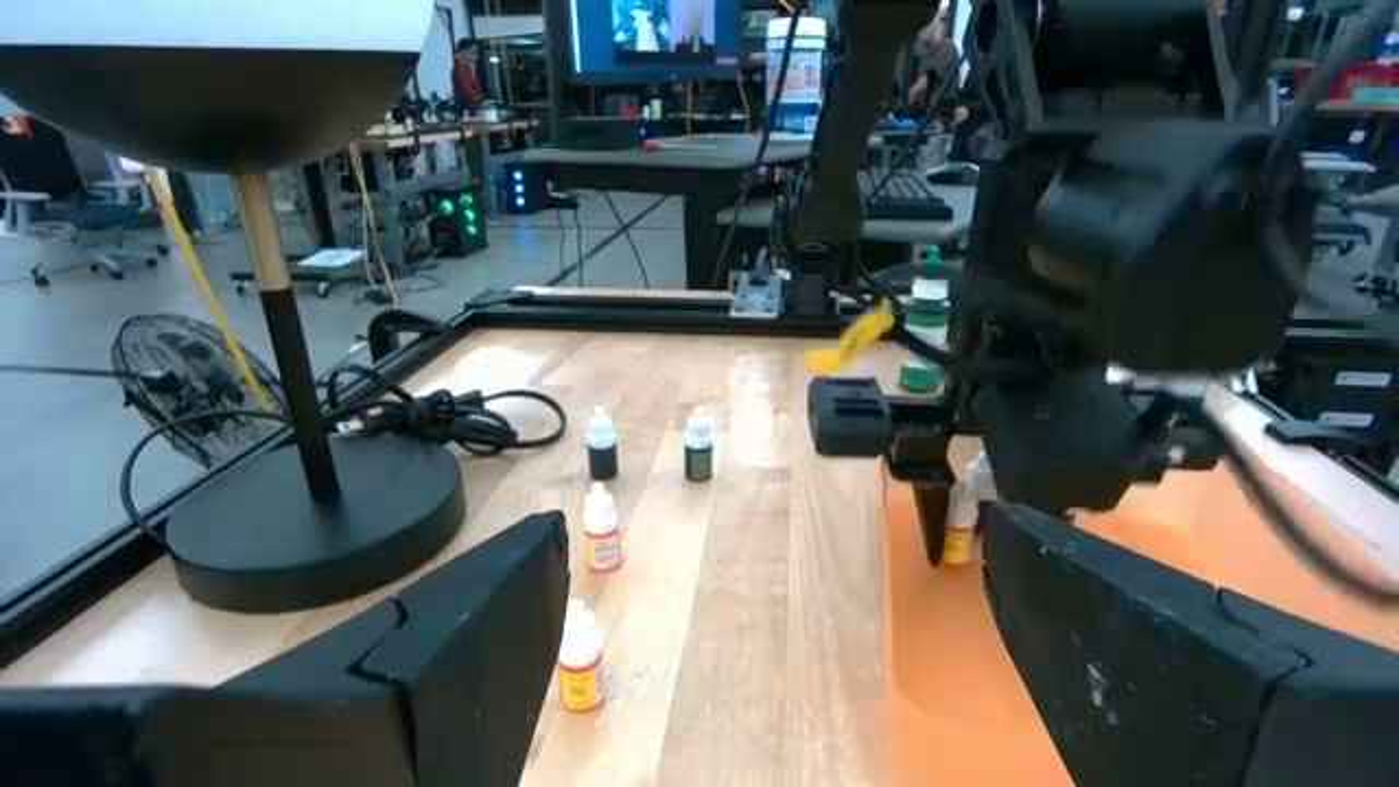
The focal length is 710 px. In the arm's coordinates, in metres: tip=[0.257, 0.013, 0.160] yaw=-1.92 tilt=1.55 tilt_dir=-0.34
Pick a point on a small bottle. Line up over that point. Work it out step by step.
Small bottle: at (580, 648)
Spot straight below the gripper: below the image
Offset right in the image ~ -0.062 m
Offset up in the image ~ 0.135 m
Image right, in the arm's axes = (cos(yaw), sin(yaw)) = (cos(-1.92), sin(-1.92)) = (-0.342, -0.940)
Image up, in the arm's axes = (-sin(yaw), cos(yaw)) = (0.940, -0.342)
Move = offset right * image right + offset up * image up = -0.062 * (-0.342, -0.940) + 0.135 * (0.940, -0.342) = (0.148, 0.012) m
Goal = tip + move = (0.257, 0.013) + (0.148, 0.012) = (0.405, 0.025) m
Distance to move = sqrt(0.148**2 + 0.012**2) = 0.148 m
Lined up to begin with (within 0.02 m)? 0.148 >= 0.02, so no
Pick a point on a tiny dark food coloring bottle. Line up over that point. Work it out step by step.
Tiny dark food coloring bottle: at (702, 425)
Spot straight below the gripper: below the image
Offset right in the image ~ -0.015 m
Offset up in the image ~ 0.347 m
Image right, in the arm's axes = (cos(yaw), sin(yaw)) = (cos(-1.92), sin(-1.92)) = (-0.342, -0.940)
Image up, in the arm's axes = (-sin(yaw), cos(yaw)) = (0.940, -0.342)
Move = offset right * image right + offset up * image up = -0.015 * (-0.342, -0.940) + 0.347 * (0.940, -0.342) = (0.331, -0.105) m
Goal = tip + move = (0.257, 0.013) + (0.331, -0.105) = (0.588, -0.092) m
Distance to move = sqrt(0.331**2 + (-0.105)**2) = 0.347 m
Lined up to begin with (within 0.02 m)? 0.347 >= 0.02, so no
